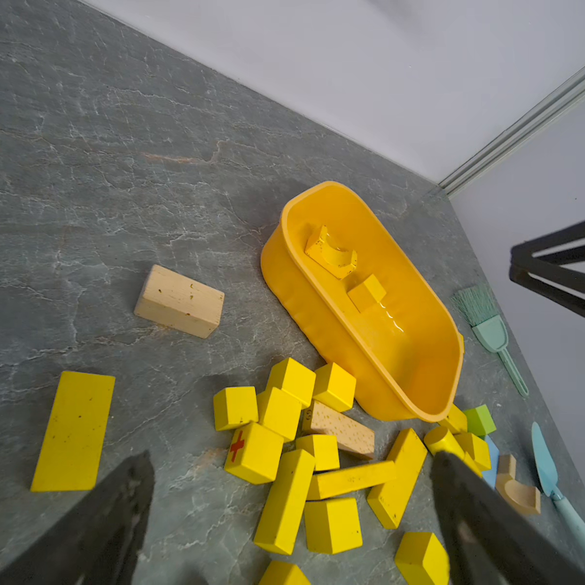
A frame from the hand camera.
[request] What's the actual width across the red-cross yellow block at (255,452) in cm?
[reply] The red-cross yellow block at (255,452): about 3.7 cm.
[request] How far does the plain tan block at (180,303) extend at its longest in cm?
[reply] 6.0 cm or so.
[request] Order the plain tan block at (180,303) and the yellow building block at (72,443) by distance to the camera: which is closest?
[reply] The yellow building block is closer to the camera.
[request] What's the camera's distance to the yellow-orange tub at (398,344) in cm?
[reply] Approximately 41.7 cm.
